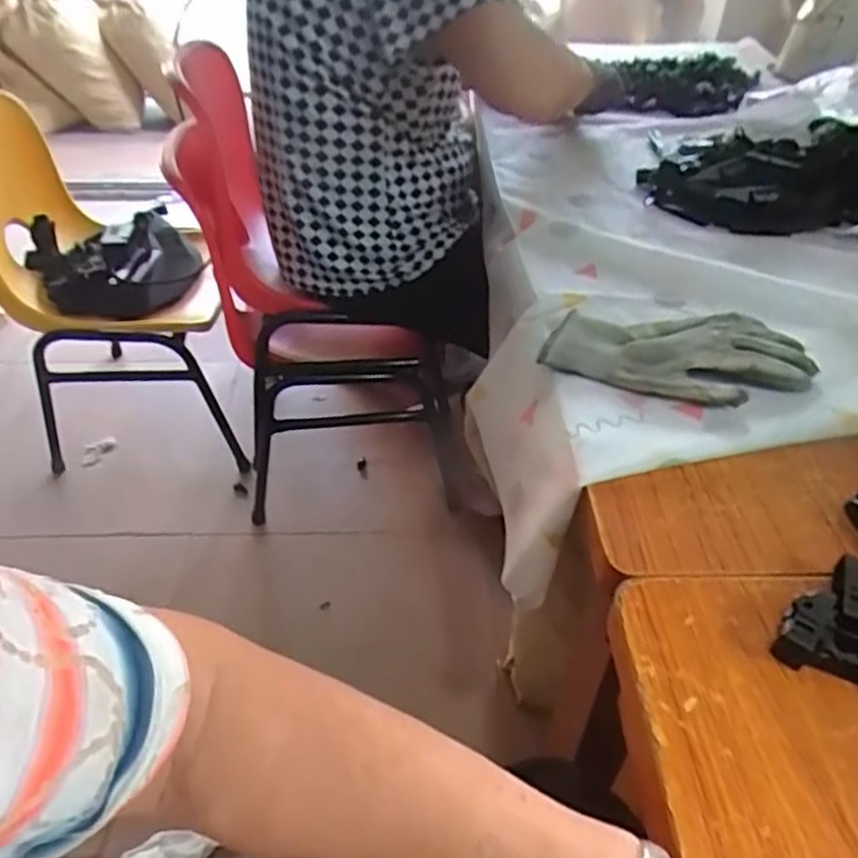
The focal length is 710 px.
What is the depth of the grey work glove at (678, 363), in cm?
60.5
